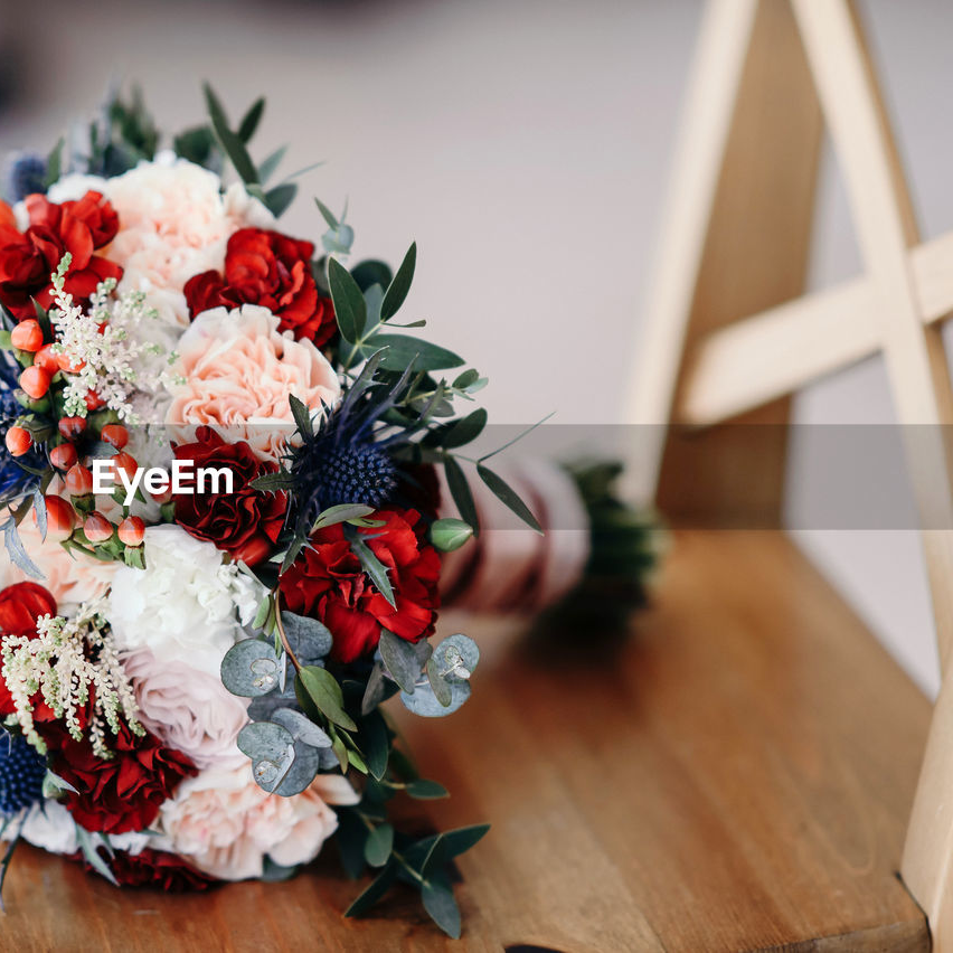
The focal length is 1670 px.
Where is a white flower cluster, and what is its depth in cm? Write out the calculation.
Position in the image: (107, 348)
Opposite edges: (63, 260), (140, 423)
Span in the image = √((140 - 63)² + (423 - 260)²) = 180 px
True span ≈ 5.0 cm
Distance from the camera = focal length · true span / span in the image = 1670 · 5.0 / 180 = 46.4 cm
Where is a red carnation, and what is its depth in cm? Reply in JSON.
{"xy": [40, 256], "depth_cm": 48.1}
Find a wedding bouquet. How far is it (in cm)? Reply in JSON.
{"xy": [139, 520], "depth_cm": 46.5}
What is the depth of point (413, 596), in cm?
46.8
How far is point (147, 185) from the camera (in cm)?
51.7
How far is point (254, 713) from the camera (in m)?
0.48
